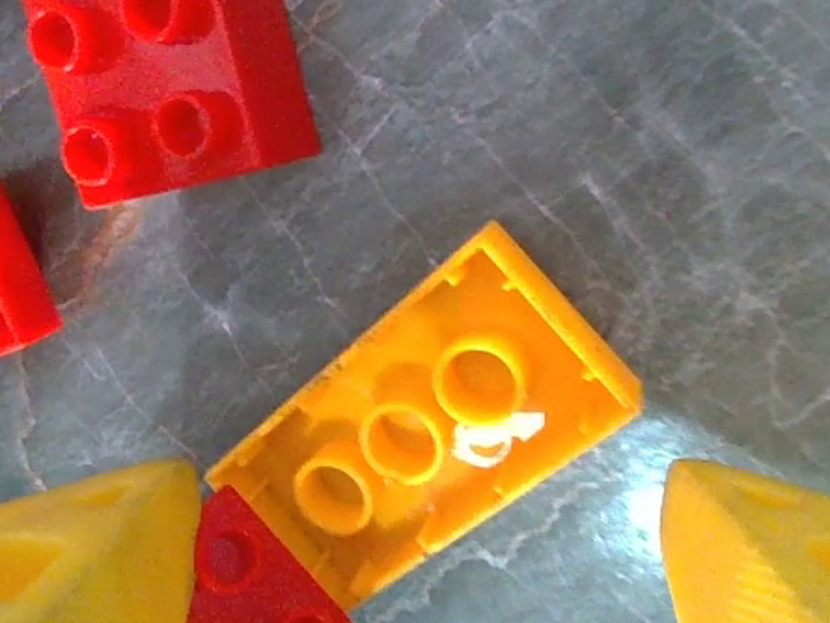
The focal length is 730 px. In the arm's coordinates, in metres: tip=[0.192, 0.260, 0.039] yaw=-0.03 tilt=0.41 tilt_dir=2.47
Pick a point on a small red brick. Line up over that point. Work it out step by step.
Small red brick: at (263, 601)
Where the gripper would land: (462, 444)
Gap right in the image ≈ -0.025 m
Gap up in the image ≈ -0.021 m
Image right, in the arm's axes = (cos(yaw), sin(yaw)) = (cos(-0.03), sin(-0.03)) = (1.000, -0.030)
Image up, in the arm's axes = (-sin(yaw), cos(yaw)) = (0.030, 1.000)
Move = gap right × image right + gap up × image up = -0.025 × (1.000, -0.030) + (-0.021) × (0.030, 1.000) = (-0.026, -0.020) m
Goal = tip + move = (0.192, 0.260) + (-0.026, -0.020) = (0.166, 0.240) m
Length of the move = √((-0.026)² + (-0.020)²) = 0.033 m
Lined up already (within 0.02 m)? 0.033 ≥ 0.02, so no
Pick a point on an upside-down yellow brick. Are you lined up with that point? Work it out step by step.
Upside-down yellow brick: at (431, 416)
Where the gripper would land: (462, 444)
Gap right in the image ≈ -0.005 m
Gap up in the image ≈ 0.004 m
Image right, in the arm's axes = (cos(yaw), sin(yaw)) = (cos(-0.03), sin(-0.03)) = (1.000, -0.030)
Image up, in the arm's axes = (-sin(yaw), cos(yaw)) = (0.030, 1.000)
Move = gap right × image right + gap up × image up = -0.005 × (1.000, -0.030) + 0.004 × (0.030, 1.000) = (-0.005, 0.004) m
Goal = tip + move = (0.192, 0.260) + (-0.005, 0.004) = (0.187, 0.264) m
Length of the move = √((-0.005)² + 0.004²) = 0.006 m
Lined up (within 0.02 m)? 0.006 < 0.02, so yes
